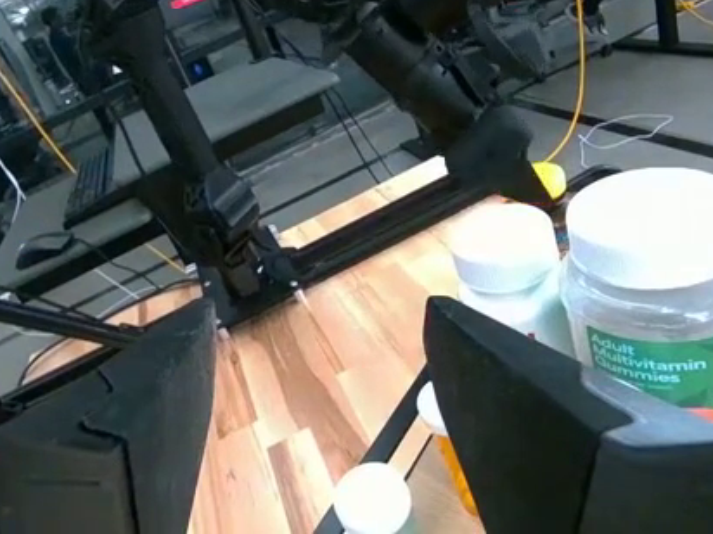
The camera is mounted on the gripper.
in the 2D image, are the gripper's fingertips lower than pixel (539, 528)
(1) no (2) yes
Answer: 1
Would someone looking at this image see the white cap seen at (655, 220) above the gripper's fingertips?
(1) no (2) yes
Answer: 2
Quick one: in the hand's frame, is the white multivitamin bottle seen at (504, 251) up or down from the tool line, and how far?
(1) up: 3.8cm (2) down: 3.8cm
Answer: 2
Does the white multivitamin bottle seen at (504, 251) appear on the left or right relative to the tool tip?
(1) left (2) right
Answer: 2
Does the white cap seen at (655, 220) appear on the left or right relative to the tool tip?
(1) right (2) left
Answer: 1
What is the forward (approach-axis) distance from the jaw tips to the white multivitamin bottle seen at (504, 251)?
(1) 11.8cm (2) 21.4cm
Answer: 1
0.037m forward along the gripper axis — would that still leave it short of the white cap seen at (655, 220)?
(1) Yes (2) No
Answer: 1
